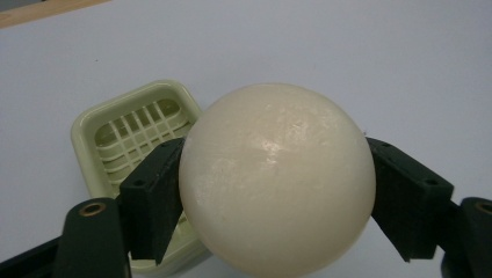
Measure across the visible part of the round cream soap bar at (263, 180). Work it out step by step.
Actual span ≈ 5.6 cm
Edge pixels: (180, 180), (374, 180)
Apparent span = 374 - 180 = 194 px
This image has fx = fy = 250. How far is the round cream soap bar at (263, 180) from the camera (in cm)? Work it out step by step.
Distance = focal length * actual span / apparent span = 250 * 5.6 / 194 = 7.2 cm
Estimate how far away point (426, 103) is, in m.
0.23
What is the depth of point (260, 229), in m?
0.06
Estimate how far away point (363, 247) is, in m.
0.17
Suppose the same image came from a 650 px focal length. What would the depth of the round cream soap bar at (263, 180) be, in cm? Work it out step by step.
Distance = focal length * actual span / apparent span = 650 * 5.6 / 194 = 18.8 cm
